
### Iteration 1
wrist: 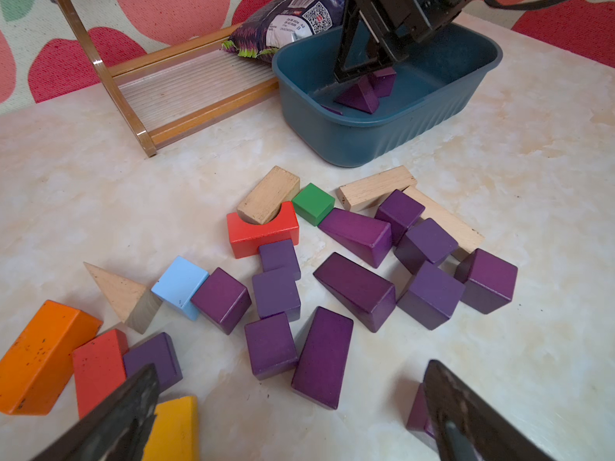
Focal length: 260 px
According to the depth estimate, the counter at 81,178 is 26.8 cm from the camera.

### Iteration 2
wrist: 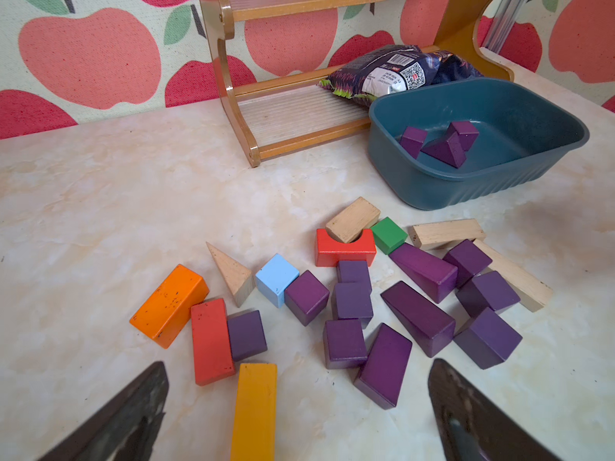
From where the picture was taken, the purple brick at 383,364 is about 20.8 cm away.
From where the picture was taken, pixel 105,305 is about 24.0 cm away.
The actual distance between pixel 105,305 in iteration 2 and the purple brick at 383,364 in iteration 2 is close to 25.7 cm.
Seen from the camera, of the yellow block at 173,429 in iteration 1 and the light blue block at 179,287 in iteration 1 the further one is the light blue block.
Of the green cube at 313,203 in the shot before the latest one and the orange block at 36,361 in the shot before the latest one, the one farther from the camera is the green cube.
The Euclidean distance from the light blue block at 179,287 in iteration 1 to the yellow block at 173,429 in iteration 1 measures 7.9 cm.
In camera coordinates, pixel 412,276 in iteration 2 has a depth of 26.8 cm.
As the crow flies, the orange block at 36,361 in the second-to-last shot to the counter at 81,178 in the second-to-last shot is 19.2 cm.
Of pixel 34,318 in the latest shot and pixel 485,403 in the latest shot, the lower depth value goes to pixel 485,403 in the latest shot.
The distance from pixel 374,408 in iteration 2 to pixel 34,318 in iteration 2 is 31.1 cm.
